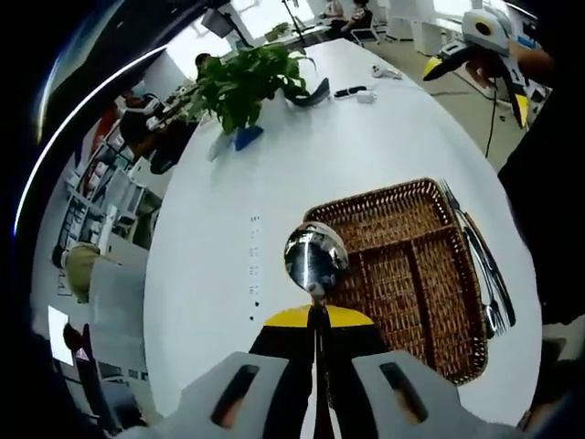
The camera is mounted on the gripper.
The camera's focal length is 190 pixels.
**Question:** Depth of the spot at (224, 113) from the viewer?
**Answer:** 44.2 centimeters

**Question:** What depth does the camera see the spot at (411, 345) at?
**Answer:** 23.2 centimeters

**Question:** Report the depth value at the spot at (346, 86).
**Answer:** 58.8 centimeters

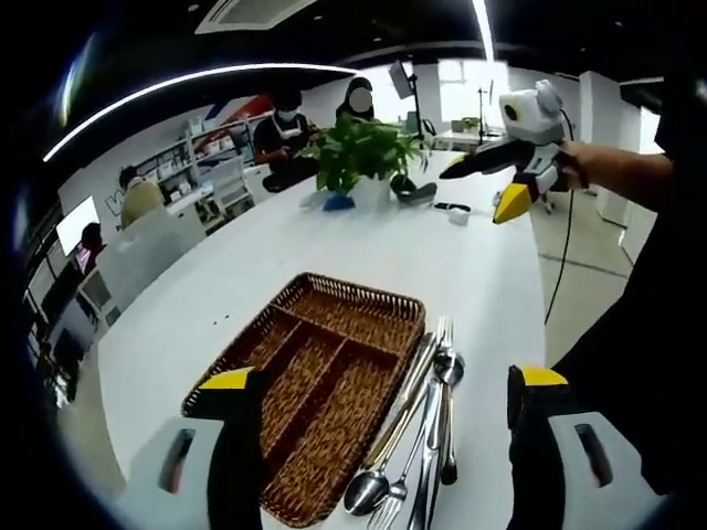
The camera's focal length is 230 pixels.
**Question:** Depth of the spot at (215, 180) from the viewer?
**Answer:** 196.5 centimeters

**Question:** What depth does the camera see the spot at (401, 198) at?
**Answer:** 75.5 centimeters

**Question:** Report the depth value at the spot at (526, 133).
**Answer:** 19.3 centimeters

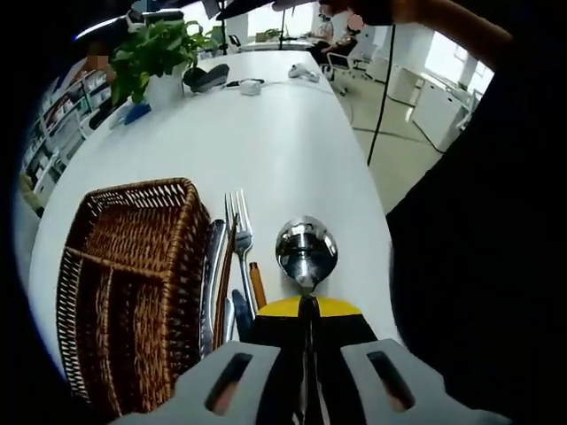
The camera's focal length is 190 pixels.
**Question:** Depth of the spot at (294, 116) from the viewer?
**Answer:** 33.0 centimeters

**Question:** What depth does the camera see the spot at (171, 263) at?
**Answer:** 11.2 centimeters

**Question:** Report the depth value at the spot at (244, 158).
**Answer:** 25.0 centimeters

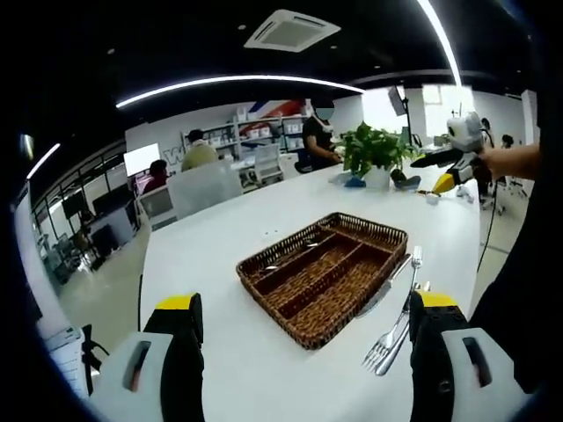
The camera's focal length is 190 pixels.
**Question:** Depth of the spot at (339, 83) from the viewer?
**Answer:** 435.2 centimeters

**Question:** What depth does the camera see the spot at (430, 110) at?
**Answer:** 347.4 centimeters

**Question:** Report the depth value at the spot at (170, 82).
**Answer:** 243.8 centimeters

